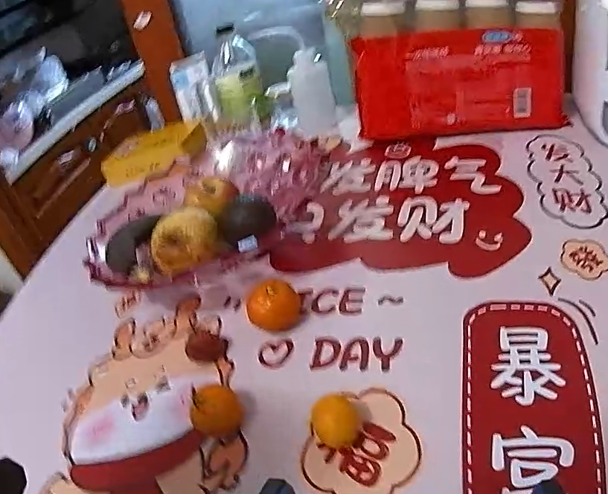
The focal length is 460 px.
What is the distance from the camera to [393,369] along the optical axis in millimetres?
321

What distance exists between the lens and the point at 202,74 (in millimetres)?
797

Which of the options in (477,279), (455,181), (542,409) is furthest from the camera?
(455,181)

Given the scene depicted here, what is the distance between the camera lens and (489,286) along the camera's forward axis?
36.1 centimetres

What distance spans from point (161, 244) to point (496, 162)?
0.393 m

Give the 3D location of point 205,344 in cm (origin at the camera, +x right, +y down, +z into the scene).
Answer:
(-8.3, 7.6, 36.7)

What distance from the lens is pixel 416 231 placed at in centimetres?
44.5

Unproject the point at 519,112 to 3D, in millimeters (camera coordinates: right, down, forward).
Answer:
(279, -201, 562)

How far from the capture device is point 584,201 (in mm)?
428

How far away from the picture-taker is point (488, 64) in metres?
0.529

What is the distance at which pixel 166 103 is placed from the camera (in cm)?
86.0

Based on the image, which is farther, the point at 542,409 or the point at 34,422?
the point at 34,422

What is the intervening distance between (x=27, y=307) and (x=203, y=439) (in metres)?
0.415

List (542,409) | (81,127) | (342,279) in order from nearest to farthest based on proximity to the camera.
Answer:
(542,409)
(342,279)
(81,127)

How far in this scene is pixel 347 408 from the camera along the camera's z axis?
0.279 metres

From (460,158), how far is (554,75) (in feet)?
0.616

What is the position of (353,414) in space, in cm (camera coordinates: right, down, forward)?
(3.0, 10.7, 27.6)

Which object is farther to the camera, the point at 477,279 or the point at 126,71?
the point at 126,71

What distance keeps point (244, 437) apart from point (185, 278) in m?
0.135

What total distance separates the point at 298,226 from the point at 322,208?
0.125ft

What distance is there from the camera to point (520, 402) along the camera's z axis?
0.270 m

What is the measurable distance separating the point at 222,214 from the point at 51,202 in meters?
1.331

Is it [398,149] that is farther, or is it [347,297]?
[398,149]
